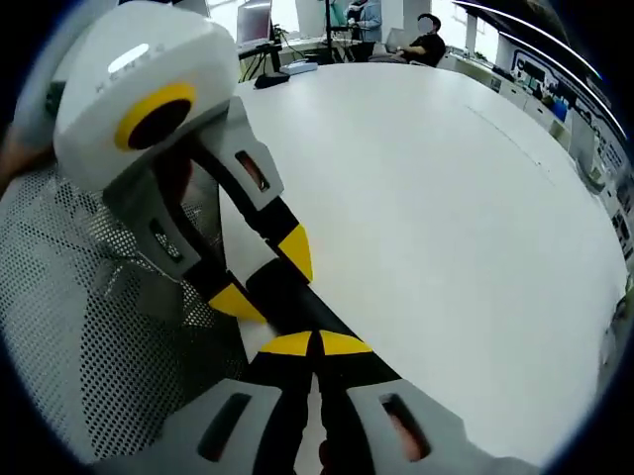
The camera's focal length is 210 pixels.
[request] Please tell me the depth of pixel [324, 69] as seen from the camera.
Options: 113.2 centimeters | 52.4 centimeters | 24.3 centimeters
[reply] 52.4 centimeters
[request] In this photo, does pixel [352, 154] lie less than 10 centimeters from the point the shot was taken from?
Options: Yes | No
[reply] No
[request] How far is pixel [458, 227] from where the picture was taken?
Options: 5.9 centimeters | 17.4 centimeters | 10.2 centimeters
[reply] 17.4 centimeters
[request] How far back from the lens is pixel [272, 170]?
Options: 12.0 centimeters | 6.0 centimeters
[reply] 12.0 centimeters
